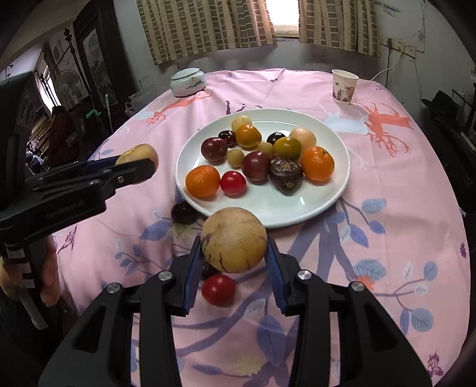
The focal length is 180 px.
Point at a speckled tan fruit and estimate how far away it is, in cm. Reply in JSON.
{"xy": [233, 238], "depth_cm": 9.9}
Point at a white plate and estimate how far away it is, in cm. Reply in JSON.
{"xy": [276, 210], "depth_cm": 21.7}
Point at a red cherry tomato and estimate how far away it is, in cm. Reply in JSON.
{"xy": [219, 288], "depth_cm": 15.4}
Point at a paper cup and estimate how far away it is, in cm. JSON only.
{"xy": [344, 81], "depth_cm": 32.0}
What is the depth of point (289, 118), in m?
0.313
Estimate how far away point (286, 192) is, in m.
0.231
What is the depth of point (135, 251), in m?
0.219
